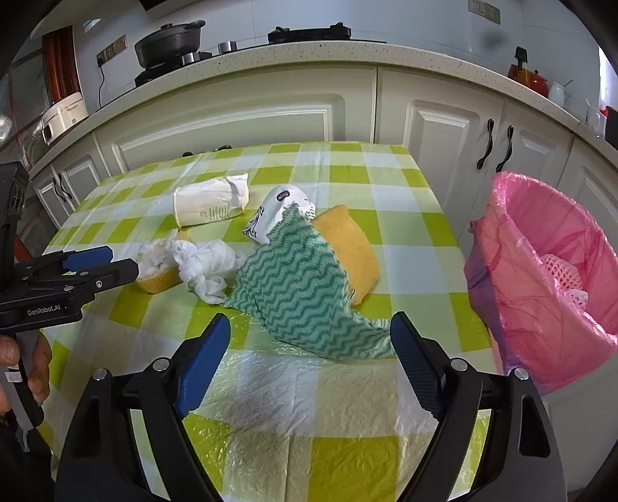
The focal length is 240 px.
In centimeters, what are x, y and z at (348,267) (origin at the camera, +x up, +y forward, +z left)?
(-0.8, 16.6, -2.7)

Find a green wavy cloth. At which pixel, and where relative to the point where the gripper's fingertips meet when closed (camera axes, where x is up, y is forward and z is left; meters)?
(305, 294), offset (0.013, 0.012, 0.004)

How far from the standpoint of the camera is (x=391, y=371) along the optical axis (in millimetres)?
148

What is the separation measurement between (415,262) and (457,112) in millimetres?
388

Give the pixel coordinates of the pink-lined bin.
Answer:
(549,278)

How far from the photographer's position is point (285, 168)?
0.35 m

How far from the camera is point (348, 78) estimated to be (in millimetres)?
342

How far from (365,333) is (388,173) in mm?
278

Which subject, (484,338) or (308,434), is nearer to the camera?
(308,434)

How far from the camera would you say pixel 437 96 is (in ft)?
1.11

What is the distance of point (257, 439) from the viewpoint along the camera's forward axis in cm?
12.1

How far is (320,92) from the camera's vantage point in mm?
370

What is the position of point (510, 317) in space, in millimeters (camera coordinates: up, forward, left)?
(-50, 136, -161)

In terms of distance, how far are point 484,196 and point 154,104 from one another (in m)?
0.83

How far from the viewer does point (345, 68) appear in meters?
0.33

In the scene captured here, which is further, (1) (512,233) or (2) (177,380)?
(1) (512,233)

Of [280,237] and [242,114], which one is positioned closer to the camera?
[280,237]

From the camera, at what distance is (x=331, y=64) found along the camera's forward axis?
32.1 cm

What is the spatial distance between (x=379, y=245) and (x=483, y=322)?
12.6cm
